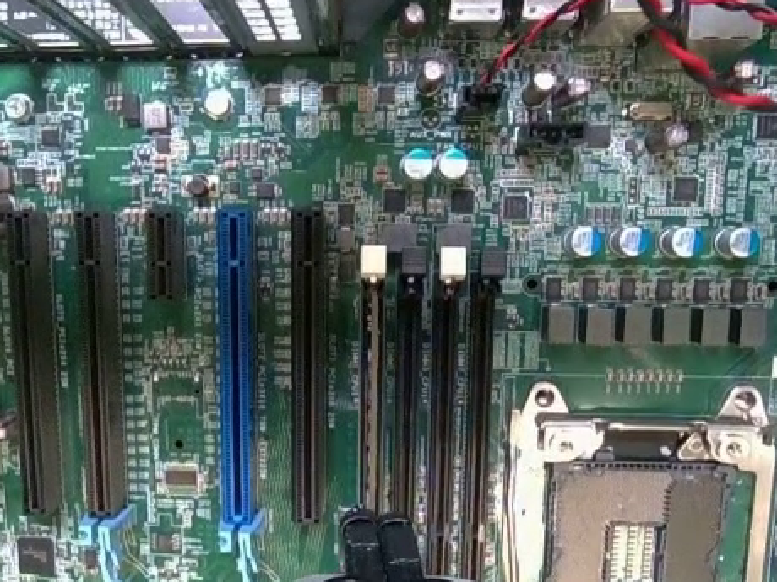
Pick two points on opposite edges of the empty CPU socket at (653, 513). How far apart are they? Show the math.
Actual size: about 7.2 cm
Edges: (520, 510), (768, 516)
Apparent size = sqrt((768 - 520)^2 + (516 - 510)^2) = 248 px
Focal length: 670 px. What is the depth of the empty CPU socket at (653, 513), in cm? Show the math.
Distance from the camera = focal length * actual size / apparent size = 670 * 7.2 / 248 = 19.5 cm
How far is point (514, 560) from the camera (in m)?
0.196
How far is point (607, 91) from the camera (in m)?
0.180
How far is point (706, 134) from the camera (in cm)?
17.9
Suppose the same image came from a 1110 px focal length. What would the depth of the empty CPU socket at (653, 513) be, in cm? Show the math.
Distance from the camera = focal length * actual size / apparent size = 1110 * 7.2 / 248 = 32.2 cm
